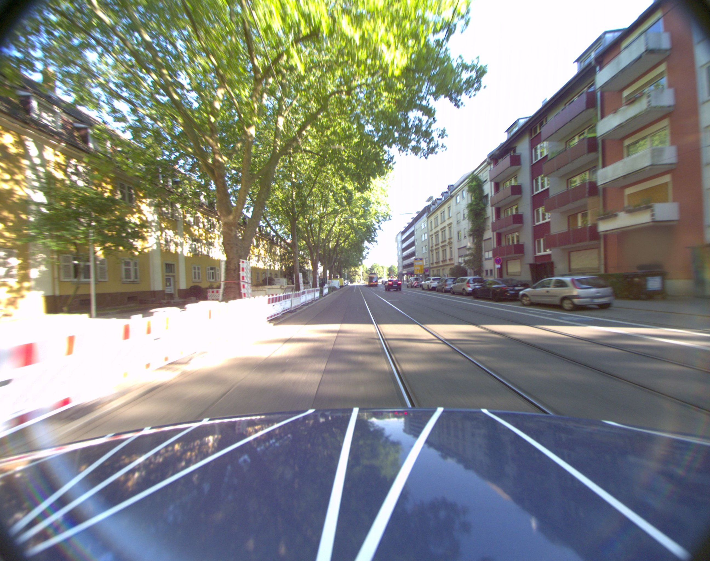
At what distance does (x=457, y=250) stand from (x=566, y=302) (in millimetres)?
29234

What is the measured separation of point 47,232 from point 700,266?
3038 cm

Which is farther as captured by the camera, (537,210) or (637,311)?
(537,210)

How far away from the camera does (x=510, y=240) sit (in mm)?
25774

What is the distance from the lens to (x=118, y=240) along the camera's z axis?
1319cm

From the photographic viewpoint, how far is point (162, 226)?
21.9 m

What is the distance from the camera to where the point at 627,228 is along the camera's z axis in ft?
43.0

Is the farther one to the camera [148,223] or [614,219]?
[148,223]

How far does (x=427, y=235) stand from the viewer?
2131 inches

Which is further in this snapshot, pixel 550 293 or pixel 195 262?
pixel 195 262

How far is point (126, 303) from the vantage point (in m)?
18.3

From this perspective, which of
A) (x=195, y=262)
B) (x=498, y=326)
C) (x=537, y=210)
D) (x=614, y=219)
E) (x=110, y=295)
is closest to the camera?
(x=498, y=326)

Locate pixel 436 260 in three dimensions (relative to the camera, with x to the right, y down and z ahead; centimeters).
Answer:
(1575, -441, 4884)

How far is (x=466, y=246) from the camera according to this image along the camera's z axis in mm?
35006

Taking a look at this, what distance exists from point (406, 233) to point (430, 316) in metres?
68.4

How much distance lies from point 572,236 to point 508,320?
41.8 ft

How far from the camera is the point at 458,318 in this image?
10178 mm

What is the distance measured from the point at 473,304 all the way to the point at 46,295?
80.3 ft

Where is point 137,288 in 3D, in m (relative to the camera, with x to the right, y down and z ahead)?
(-16.97, 0.38, 19.30)

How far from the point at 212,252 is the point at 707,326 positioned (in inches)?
1394

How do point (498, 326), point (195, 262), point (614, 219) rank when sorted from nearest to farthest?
1. point (498, 326)
2. point (614, 219)
3. point (195, 262)

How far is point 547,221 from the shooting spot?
2104cm

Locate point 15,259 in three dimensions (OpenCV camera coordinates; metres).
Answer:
(-17.01, -1.19, 12.43)
